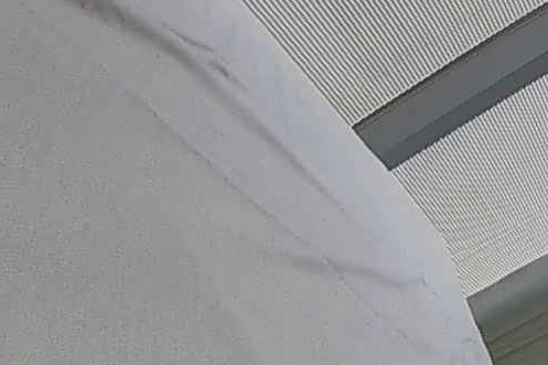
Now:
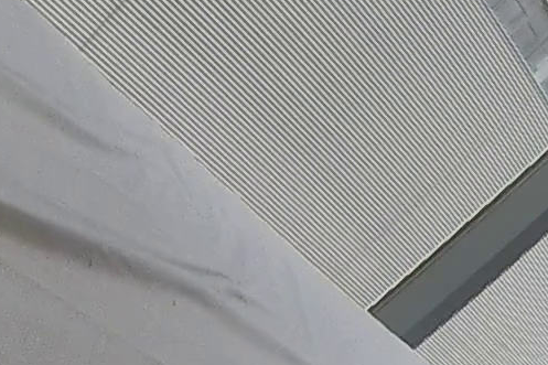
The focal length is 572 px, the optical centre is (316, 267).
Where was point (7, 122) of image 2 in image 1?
out of view
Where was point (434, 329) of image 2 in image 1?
[412, 154]
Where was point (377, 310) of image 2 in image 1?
[359, 127]
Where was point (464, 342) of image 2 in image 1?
[439, 174]
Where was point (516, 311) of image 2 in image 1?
[496, 154]
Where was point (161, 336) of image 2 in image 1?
[144, 81]
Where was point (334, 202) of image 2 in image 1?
[332, 14]
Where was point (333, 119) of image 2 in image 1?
out of view
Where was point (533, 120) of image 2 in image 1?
out of view
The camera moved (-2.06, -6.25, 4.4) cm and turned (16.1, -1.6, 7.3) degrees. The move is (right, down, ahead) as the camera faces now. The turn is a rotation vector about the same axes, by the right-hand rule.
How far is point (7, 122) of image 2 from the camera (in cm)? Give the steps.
In image 1: out of view, so can't triangulate
Depth: about 49.7 cm
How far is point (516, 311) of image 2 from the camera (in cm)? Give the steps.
In image 1: (496, 154)
Lens distortion: too large to triangulate
Depth: about 152.7 cm
